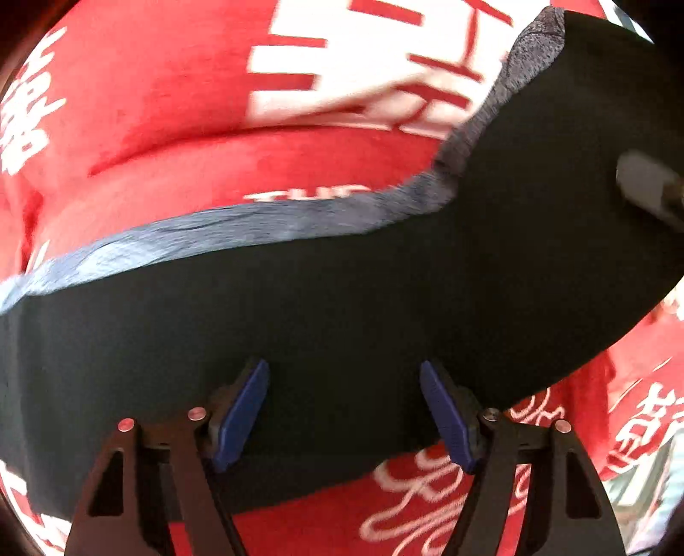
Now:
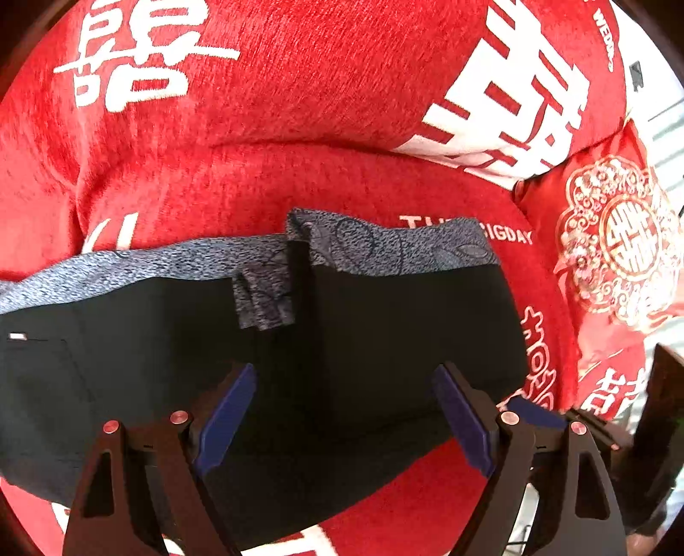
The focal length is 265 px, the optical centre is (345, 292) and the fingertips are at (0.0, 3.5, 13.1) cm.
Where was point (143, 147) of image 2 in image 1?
[48, 188]
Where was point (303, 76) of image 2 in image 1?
[104, 93]
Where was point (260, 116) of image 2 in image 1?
[96, 140]
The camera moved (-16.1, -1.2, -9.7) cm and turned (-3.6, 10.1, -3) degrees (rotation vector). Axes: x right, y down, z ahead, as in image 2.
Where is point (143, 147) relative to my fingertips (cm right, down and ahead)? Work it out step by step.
Match in image 1: (48, 188)
Lens distortion: too large to triangulate
Depth ≈ 15.2 cm
Right of the camera ≈ -17.5 cm
Down from the camera ≈ -12.6 cm
From the fingertips = (right, down, depth) − fingertips = (-17.5, -12.6, 15.2) − (0.0, 3.5, 13.1) = (-17.5, -16.1, 2.1) cm
Between the fingers? no
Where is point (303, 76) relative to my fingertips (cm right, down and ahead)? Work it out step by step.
Match in image 1: (104, 93)
Lens distortion: too large to triangulate
Depth ≈ 14.3 cm
Right of the camera ≈ -3.1 cm
Down from the camera ≈ -15.7 cm
From the fingertips = (right, down, depth) − fingertips = (-3.1, -15.7, 14.3) − (0.0, 3.5, 13.1) = (-3.1, -19.2, 1.2) cm
Between the fingers? no
